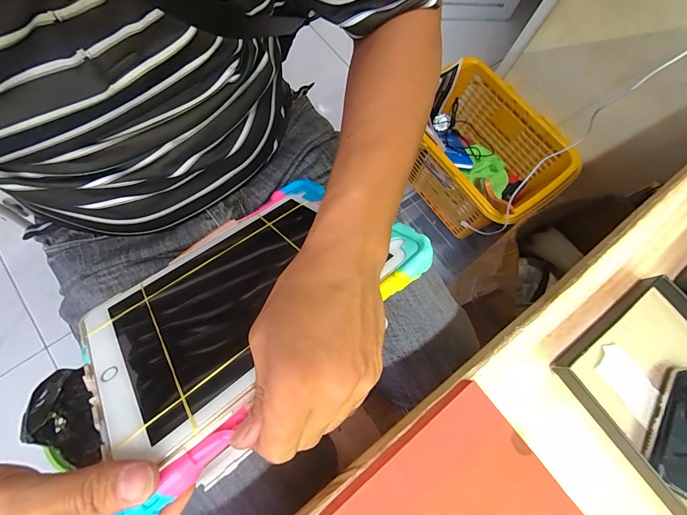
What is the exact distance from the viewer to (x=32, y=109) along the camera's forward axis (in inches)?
7.00

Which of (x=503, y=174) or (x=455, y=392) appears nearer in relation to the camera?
(x=455, y=392)

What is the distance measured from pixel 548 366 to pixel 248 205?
0.974ft

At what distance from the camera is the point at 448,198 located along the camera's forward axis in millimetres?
756

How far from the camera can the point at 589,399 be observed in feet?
0.676

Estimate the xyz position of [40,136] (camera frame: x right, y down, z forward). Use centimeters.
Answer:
(-18.7, -7.5, 19.6)

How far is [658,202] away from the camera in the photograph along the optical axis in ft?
0.870

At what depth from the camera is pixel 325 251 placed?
0.662ft

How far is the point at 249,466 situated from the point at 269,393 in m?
0.175

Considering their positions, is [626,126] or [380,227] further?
[626,126]

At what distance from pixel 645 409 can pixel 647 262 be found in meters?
0.098

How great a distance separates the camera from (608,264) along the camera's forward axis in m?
0.241

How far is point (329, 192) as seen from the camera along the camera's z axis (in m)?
0.218

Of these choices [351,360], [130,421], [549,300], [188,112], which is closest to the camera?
[351,360]

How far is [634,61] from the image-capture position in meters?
0.551

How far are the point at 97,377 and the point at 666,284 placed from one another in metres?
0.385

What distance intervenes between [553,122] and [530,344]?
66.2 cm

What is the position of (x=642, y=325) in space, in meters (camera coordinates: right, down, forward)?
(0.192, 0.043, 0.232)

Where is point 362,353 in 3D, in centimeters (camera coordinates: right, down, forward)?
(0.9, 5.0, 18.4)

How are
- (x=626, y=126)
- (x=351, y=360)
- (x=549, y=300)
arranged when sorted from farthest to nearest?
(x=626, y=126), (x=549, y=300), (x=351, y=360)

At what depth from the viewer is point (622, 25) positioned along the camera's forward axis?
53.8 cm

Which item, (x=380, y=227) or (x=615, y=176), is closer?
(x=380, y=227)

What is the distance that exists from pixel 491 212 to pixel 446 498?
1.879 ft
